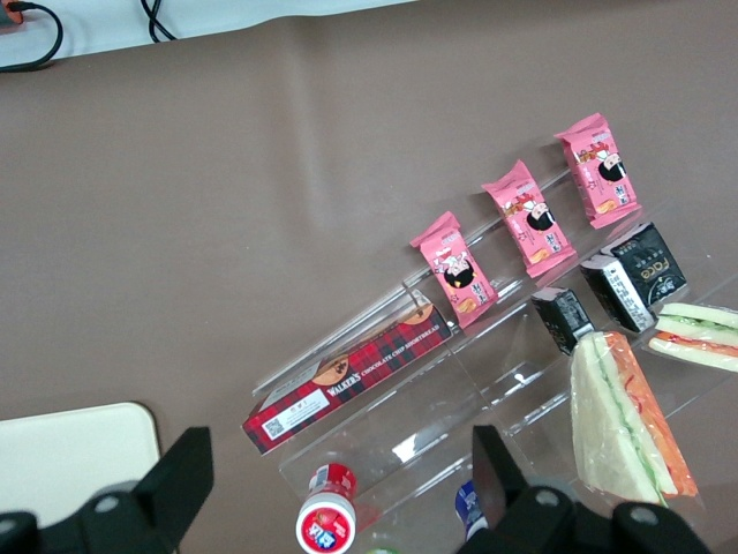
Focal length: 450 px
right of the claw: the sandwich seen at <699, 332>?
yes
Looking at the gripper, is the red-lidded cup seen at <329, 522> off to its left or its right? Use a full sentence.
To bring the tool in line with the red-lidded cup seen at <329, 522>, nudge it left.
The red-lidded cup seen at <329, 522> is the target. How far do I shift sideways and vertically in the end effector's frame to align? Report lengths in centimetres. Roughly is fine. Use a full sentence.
To line the gripper up with the red-lidded cup seen at <329, 522> in its own frame, it should move 3 centimetres to the left and 20 centimetres down.
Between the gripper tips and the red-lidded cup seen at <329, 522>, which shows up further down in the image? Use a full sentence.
The red-lidded cup seen at <329, 522> is further down in the image.
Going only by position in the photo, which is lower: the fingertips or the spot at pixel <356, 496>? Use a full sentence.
The spot at pixel <356, 496> is lower in the photo.
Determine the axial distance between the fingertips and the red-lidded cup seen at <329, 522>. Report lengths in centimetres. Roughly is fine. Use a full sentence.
Measured along the approach axis, the fingertips are short of the red-lidded cup seen at <329, 522> by 23 centimetres.
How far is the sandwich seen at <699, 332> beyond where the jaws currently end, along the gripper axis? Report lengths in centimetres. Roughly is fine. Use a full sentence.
The forward offset of the sandwich seen at <699, 332> from the gripper's fingertips along the gripper's axis is 23 centimetres.
